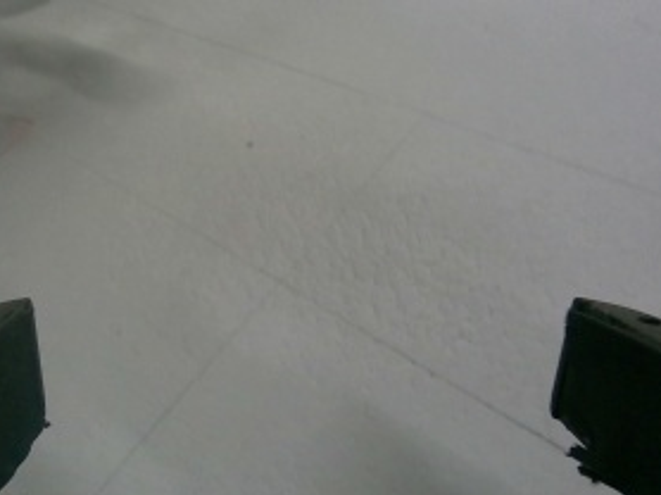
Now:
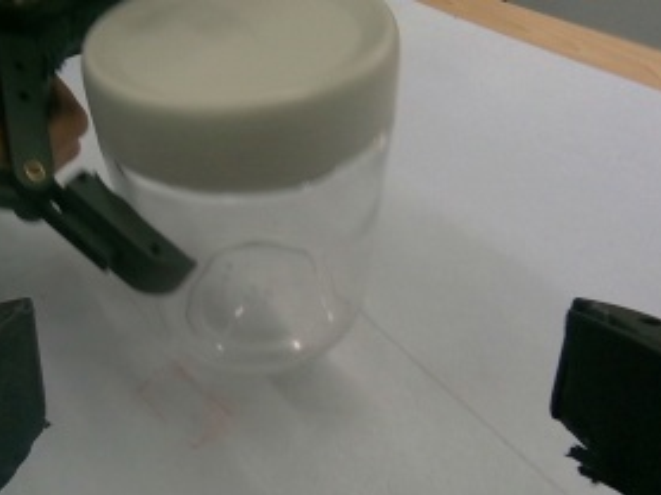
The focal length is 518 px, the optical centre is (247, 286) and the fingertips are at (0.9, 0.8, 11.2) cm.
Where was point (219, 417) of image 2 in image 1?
[22, 127]
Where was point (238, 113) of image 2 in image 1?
out of view
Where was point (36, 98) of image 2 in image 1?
out of view
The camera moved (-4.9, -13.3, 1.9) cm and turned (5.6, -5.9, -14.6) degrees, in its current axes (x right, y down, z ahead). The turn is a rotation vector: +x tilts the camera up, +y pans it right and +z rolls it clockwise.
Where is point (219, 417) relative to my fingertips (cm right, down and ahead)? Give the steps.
In image 1: (22, 127)
Lens distortion: small
With the camera's turn undone = (22, 127) rotated by (-5.6, 5.9, 14.6) degrees = (125, 143)
Disparity in y = 143 - 417 = -274 px
Pixels from centre = 143 - 286 = -143 px
Depth = (focal length × move down - pixels from centre × move ahead) / disparity = (518 × (-13.3) - (-143) × 1.9) / (-274) = (-6889.4 - (-271.7)) / (-274) = -6617.7 / (-274) = 24.2 cm
Right of the camera = (x - centre x) × depth / focal length = (219 - 247) × 24.2 / 518 = -1.3 cm
Down from the camera = (y - centre y) × depth / focal length = (417 - 286) × 24.2 / 518 = 6.1 cm
Offset = (right, down, depth) - fingertips = (-1.3, 6.1, 24.2) - (0.9, 0.8, 11.2) = (-2.2, 5.3, 13.0) cm
Would the fingertips close on that exact spot? no
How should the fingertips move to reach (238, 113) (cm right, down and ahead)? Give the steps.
In image 1: out of view, so can't triangulate
Estimated depth ≈ 15.9 cm
Right of the camera = (x - centre x) × depth / focal length = (238 - 247) × 15.9 / 518 = -0.3 cm
Down from the camera = (y - centre y) × depth / focal length = (113 - 286) × 15.9 / 518 = -5.3 cm
Offset = (right, down, depth) - fingertips = (-0.3, -5.3, 15.9) - (0.9, 0.8, 11.2) = (-1.2, -6.1, 4.7) cm
Would the fingertips close on that exact spot? no
